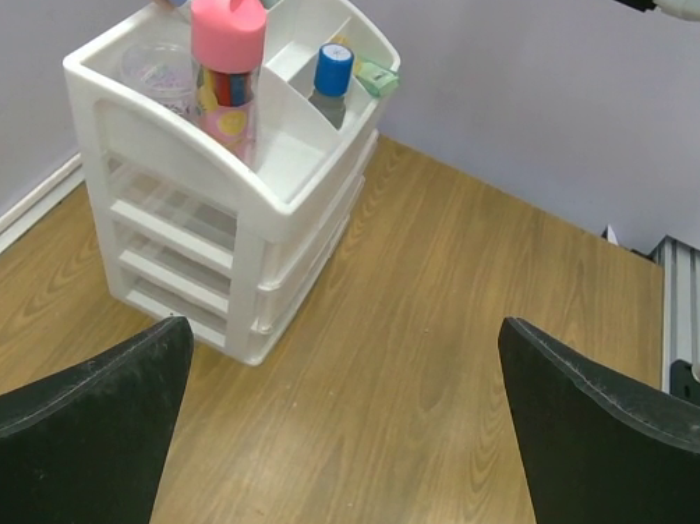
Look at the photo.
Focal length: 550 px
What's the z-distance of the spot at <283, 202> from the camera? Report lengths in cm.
39 cm

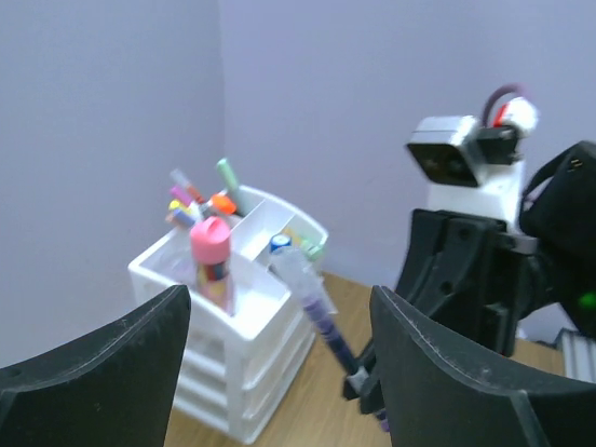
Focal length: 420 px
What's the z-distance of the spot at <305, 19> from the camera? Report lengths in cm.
72 cm

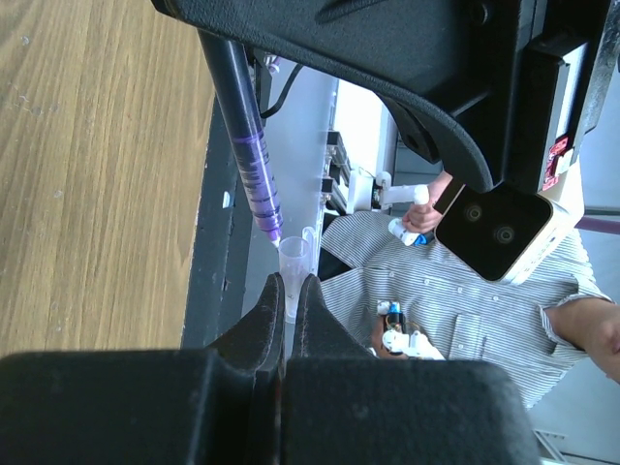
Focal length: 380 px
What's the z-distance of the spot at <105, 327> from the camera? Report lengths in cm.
24 cm

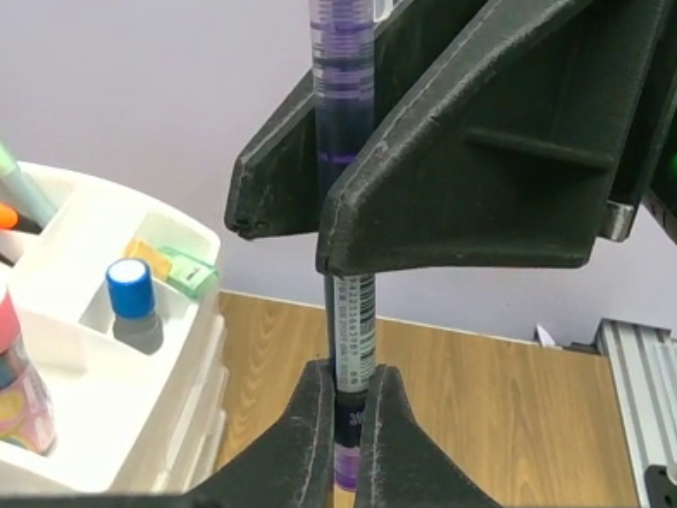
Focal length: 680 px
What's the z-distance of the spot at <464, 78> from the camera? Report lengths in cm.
11 cm

